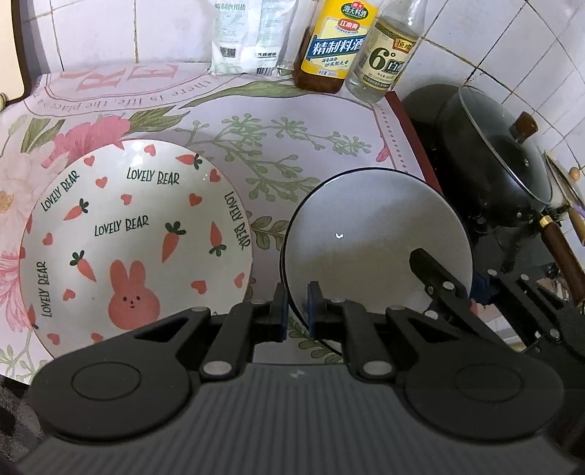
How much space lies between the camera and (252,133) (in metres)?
0.31

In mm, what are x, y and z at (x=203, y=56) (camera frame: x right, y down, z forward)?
(-145, -266, 352)

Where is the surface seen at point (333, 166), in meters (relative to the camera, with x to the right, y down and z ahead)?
(0.045, -0.071, 0.321)

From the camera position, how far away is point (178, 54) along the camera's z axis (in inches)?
13.34

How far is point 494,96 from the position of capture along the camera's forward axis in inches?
17.95

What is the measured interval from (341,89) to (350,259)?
33.0cm

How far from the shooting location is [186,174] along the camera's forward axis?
22.0 centimetres

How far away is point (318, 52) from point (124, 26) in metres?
0.30

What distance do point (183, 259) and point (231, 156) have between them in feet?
0.44

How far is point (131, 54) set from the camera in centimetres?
31.1

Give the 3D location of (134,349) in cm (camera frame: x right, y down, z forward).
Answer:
(-4.5, 3.4, 6.1)

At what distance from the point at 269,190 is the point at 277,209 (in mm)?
23

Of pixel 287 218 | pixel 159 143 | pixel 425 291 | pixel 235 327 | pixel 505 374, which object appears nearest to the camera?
pixel 505 374

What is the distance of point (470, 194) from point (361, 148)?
0.19 meters

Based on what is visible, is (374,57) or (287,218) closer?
(287,218)

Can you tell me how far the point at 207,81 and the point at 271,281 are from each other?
291mm

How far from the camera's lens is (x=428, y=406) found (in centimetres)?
4.3

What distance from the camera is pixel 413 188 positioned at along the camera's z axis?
0.17 metres

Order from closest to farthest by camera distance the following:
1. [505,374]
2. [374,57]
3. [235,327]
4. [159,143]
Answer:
[505,374]
[235,327]
[159,143]
[374,57]

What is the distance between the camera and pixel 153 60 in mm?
334

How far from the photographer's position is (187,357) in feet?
0.23

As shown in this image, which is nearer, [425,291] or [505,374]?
[505,374]

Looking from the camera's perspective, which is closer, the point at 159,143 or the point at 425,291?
the point at 425,291
